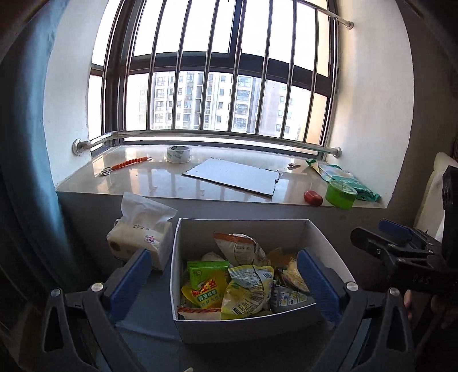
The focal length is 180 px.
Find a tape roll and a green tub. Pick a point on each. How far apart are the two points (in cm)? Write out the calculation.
Tape roll: pixel (178, 154), depth ≈ 61.2 cm
Green tub: pixel (341, 194), depth ≈ 43.0 cm
Difference in the image plane ≈ 52.6 cm
Depth difference = 61.2 − 43.0 = 18.2 cm
Total distance = √(difference in the image plane² + depth difference²) = √(52.6² + 18.2²) = 55.7 cm
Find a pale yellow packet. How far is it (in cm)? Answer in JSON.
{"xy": [249, 289], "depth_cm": 23.4}
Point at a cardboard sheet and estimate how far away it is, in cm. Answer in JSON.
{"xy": [235, 176], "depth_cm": 54.2}
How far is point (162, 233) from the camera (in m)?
0.347
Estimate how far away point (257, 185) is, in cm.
49.8
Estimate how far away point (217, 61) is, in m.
0.606
